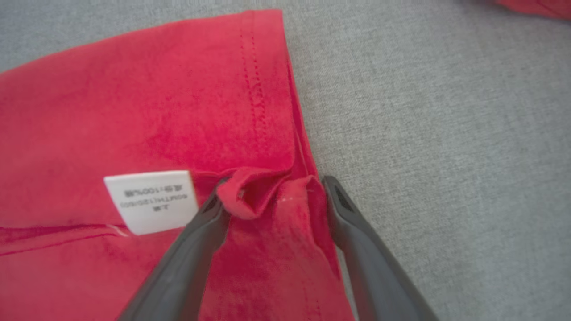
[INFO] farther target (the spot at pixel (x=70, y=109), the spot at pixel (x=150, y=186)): the spot at pixel (x=70, y=109)
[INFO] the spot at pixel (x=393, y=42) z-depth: 11.0 cm
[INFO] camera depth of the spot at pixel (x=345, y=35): 11.1 cm
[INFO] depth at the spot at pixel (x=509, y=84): 10.5 cm
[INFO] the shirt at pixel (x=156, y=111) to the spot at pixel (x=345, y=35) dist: 10.2 cm
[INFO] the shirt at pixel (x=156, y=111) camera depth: 10.3 cm
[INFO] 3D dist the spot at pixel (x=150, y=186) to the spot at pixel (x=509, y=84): 17.1 cm
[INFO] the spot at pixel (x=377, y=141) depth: 10.3 cm
